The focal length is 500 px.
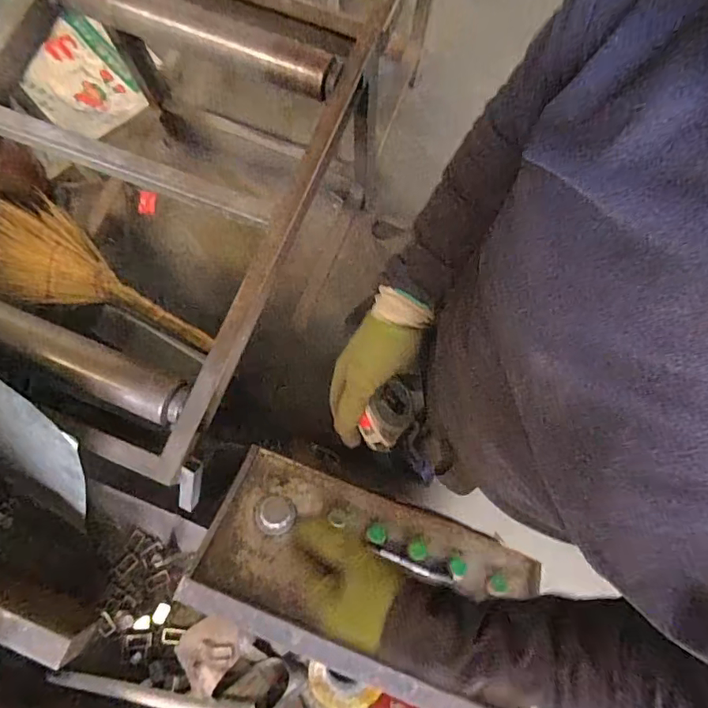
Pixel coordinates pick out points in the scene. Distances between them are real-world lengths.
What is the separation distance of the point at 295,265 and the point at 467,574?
94.3 cm

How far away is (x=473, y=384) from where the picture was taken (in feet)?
1.33

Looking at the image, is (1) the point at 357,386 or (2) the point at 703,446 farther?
(1) the point at 357,386

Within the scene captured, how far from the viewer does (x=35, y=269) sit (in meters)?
1.31

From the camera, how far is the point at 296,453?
1.06 metres

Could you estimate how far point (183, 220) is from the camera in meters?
1.56

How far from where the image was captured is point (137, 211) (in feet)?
4.87

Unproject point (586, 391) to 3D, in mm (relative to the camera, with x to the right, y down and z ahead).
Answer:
(118, 19, 255)

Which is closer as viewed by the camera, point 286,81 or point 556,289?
point 556,289

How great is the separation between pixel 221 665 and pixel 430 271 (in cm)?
79.7

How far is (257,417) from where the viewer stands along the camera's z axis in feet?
4.51

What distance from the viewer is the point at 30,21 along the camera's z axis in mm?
965

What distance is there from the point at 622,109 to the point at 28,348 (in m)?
0.90

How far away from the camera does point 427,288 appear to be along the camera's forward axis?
491mm

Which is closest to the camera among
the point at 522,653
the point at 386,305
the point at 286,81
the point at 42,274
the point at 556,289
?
the point at 556,289

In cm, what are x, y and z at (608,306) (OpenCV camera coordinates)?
(11.7, -2.2, 23.0)

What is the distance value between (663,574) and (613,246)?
167 mm

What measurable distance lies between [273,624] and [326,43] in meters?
1.00

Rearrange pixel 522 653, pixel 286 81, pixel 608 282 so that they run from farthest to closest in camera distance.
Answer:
1. pixel 286 81
2. pixel 522 653
3. pixel 608 282

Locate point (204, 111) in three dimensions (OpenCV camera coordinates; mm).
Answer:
(-459, -742, 1532)

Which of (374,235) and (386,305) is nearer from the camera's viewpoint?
(386,305)

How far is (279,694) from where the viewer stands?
2.740 feet

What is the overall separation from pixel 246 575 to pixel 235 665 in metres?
0.32
